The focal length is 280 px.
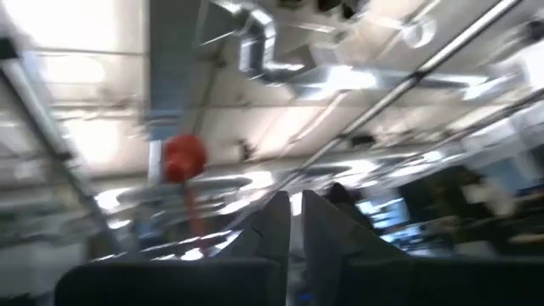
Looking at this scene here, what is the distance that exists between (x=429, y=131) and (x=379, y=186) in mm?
1098

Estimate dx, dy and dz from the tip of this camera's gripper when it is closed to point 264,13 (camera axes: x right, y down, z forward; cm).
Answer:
(-4.6, -96.5, 172.7)

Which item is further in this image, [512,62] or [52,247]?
[52,247]

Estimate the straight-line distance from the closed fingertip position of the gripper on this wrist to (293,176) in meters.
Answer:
4.509

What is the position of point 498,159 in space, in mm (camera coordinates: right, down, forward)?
(2795, 50, 3351)

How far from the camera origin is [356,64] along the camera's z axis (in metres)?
2.601

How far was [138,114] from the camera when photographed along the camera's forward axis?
265.2cm

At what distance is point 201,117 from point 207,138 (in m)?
0.425

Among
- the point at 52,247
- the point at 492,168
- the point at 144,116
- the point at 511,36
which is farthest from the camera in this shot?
the point at 52,247

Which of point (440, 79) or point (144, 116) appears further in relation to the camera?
point (440, 79)

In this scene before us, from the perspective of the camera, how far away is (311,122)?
3600 millimetres

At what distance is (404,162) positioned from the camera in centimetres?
435.8

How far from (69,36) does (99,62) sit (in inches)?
10.71

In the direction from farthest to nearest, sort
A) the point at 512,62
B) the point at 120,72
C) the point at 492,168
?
the point at 492,168 → the point at 512,62 → the point at 120,72

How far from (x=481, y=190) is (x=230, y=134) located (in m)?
2.717

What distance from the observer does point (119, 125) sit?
2.742 m

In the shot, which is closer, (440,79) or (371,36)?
(371,36)

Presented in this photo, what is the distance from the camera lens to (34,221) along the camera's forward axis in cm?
356.7

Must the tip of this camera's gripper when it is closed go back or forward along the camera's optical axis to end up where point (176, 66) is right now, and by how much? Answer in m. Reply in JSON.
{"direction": "forward", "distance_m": 1.842}

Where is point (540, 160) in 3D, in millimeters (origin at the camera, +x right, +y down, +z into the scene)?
(2902, 53, 2949)

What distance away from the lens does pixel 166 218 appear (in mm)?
4254

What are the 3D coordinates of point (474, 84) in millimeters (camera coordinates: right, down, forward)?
(2480, -857, 3320)

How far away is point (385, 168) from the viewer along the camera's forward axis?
437.1 cm

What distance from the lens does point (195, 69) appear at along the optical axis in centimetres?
239.4

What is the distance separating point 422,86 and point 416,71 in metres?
0.291

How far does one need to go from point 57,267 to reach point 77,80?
3.026m

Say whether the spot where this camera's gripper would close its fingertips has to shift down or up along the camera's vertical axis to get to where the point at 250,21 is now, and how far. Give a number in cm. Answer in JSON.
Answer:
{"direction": "up", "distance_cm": 91.9}
